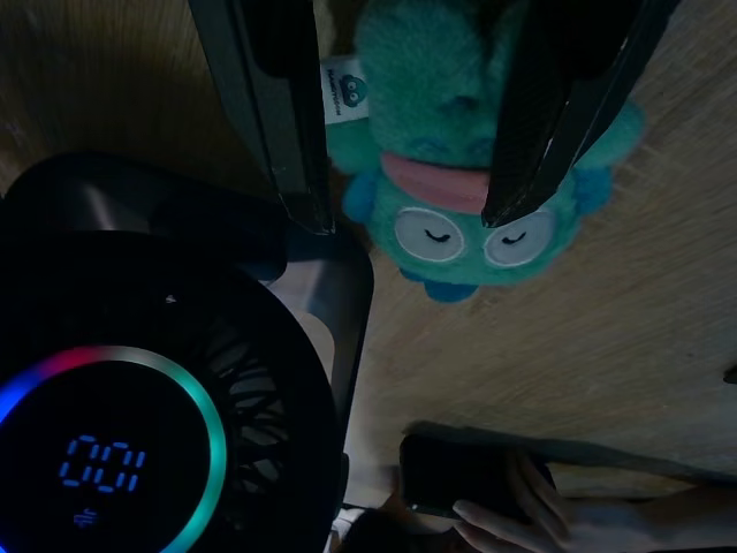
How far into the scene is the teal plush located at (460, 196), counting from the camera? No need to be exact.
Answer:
Estimated at 0.12 metres.
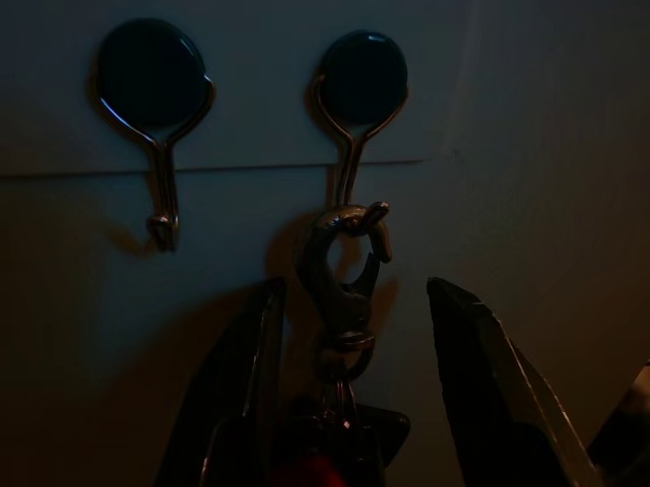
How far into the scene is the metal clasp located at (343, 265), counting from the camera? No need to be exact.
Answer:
Estimated at 0.12 metres.
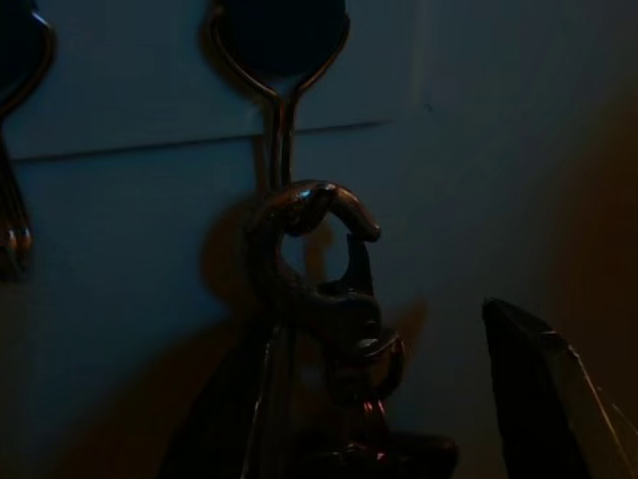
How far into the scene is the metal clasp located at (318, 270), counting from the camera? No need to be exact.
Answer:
Estimated at 0.11 metres.
